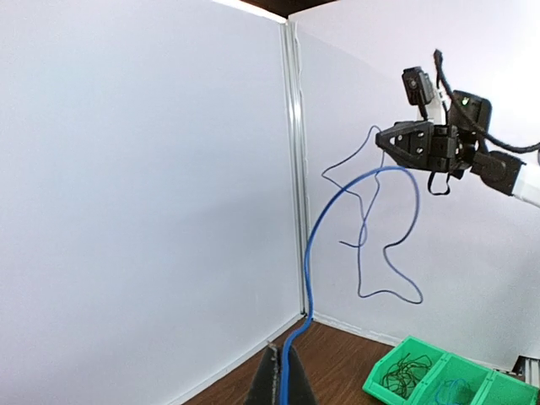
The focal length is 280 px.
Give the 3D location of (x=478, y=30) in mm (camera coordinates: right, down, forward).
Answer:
(450, -402, 435)

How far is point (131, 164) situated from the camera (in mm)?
477

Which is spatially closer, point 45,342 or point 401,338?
point 45,342

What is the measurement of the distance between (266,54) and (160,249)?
0.574 meters

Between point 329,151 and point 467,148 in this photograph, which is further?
point 329,151

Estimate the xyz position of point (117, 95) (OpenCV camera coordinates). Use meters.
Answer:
(-0.291, -0.210, 0.435)

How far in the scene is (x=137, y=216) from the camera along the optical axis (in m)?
0.495

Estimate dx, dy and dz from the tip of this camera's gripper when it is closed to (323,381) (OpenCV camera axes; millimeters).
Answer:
(112, 363, 508)

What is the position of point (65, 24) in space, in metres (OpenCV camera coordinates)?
(-0.369, -0.324, 0.325)

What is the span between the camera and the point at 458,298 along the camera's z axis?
0.603m

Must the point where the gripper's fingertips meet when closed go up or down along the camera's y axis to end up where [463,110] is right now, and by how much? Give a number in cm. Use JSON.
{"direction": "up", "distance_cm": 20.1}

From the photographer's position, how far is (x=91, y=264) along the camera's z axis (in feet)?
1.407

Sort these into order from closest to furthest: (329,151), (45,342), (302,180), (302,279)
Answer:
(45,342) → (329,151) → (302,180) → (302,279)

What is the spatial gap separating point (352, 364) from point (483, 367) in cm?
33.1

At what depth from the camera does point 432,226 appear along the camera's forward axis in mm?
624

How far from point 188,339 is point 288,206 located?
0.460 meters

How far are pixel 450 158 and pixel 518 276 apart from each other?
0.446 meters

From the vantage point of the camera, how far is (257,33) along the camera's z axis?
2.210 ft

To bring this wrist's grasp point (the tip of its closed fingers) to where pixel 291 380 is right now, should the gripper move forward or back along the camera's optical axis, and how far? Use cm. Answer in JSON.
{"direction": "back", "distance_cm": 2.4}

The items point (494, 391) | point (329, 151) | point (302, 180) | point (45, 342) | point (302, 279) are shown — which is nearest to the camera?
point (45, 342)

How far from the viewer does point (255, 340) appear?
764 millimetres

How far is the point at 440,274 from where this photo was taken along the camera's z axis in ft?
2.066

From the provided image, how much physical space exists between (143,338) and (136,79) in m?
0.520

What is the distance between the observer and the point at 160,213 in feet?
1.753

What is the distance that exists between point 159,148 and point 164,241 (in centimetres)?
18.8

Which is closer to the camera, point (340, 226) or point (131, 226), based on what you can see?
point (131, 226)

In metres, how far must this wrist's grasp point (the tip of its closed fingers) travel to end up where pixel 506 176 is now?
0.404
